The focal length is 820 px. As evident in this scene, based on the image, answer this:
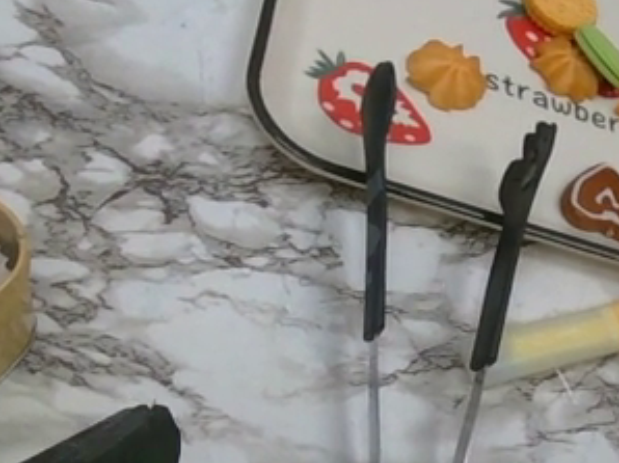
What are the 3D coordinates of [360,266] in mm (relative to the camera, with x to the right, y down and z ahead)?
(23, 16, 366)

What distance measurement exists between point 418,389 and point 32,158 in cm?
18.3

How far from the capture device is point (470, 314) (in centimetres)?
36.7

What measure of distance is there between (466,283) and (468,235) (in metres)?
0.027

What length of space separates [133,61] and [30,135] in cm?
6.2

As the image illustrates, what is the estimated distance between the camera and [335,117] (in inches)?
15.81

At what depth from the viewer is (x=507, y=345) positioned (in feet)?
1.138

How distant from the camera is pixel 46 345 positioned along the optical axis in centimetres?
31.3

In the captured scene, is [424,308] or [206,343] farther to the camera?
[424,308]

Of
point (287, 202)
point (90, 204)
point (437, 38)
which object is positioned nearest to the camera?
point (90, 204)

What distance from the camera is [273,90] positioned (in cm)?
39.4

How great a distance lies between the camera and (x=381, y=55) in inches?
17.02

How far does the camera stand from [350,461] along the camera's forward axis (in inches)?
12.45

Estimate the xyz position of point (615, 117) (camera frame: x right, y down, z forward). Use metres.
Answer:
(0.177, -0.067, 0.460)

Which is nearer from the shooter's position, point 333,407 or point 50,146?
point 333,407

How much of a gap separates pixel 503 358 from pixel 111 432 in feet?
0.797

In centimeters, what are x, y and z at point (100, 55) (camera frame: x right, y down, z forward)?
(-9.1, -7.7, 39.0)

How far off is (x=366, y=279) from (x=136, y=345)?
93 mm

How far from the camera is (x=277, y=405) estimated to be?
1.054ft

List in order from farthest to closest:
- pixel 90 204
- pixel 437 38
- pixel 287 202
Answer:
pixel 437 38
pixel 287 202
pixel 90 204

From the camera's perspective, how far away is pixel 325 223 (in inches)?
14.69

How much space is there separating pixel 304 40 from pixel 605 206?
17.4cm
